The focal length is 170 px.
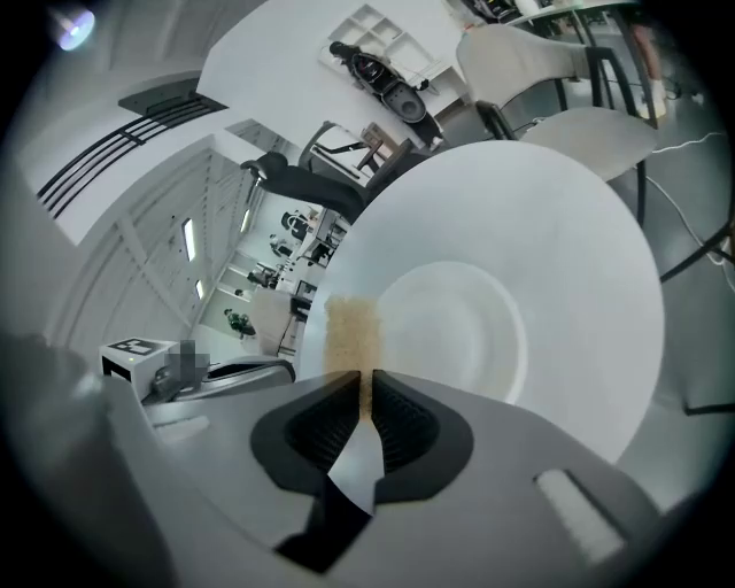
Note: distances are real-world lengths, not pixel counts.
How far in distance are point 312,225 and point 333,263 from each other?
6.734ft

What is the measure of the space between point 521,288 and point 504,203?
85mm

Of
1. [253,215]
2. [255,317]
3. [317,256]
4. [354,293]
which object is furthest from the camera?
[253,215]

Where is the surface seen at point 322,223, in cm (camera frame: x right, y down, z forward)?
(-56.8, -87.1, 212.9)

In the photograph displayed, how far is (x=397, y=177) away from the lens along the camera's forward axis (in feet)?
1.99

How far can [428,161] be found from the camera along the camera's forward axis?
0.809 feet

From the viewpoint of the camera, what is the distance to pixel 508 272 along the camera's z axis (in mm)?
115

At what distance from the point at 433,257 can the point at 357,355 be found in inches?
5.36

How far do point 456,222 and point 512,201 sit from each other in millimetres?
63

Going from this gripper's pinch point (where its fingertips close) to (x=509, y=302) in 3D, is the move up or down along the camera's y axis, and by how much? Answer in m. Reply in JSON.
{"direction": "up", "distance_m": 0.044}

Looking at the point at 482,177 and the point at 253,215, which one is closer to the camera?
the point at 482,177

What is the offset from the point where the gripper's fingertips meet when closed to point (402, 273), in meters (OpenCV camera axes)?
(0.055, -0.075, 0.118)

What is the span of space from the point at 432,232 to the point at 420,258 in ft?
0.12

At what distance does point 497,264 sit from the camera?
0.12 meters

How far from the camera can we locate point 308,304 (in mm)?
832

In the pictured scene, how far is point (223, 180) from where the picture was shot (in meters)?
2.69

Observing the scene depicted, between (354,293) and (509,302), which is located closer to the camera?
(509,302)

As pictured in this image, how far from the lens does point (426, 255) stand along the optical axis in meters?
0.20

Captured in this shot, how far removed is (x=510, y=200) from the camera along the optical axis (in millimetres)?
123

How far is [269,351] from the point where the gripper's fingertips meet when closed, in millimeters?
1095

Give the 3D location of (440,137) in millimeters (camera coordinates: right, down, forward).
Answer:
(802, -1657, 1427)

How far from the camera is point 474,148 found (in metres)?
0.17

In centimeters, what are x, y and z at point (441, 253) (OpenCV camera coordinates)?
(8.3, -4.1, 18.1)

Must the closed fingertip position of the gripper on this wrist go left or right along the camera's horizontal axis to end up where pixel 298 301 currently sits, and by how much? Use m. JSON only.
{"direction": "left", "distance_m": 0.317}

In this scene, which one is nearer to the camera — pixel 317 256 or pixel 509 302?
pixel 509 302

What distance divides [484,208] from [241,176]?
5271mm

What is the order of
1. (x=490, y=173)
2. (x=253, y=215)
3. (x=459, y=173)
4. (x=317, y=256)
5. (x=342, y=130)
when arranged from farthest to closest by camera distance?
(x=253, y=215)
(x=317, y=256)
(x=342, y=130)
(x=459, y=173)
(x=490, y=173)
